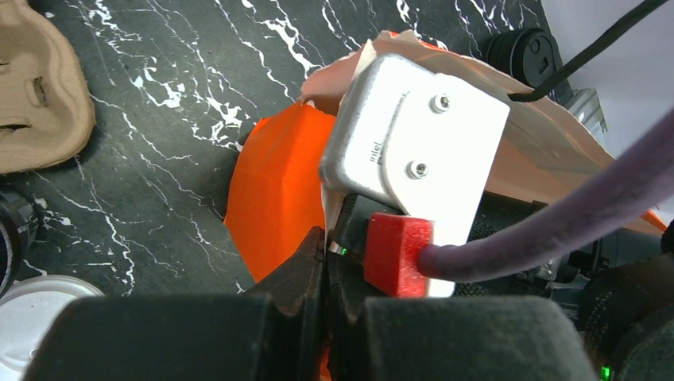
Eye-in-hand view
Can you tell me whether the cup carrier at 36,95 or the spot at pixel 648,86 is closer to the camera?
The cup carrier at 36,95.
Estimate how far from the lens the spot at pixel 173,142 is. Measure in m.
About 0.312m.
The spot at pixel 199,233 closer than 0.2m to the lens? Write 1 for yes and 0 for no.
0
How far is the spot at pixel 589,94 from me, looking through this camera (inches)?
About 23.7in.
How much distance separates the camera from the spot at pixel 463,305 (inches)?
About 1.3in.
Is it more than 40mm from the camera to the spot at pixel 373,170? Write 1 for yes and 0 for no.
1
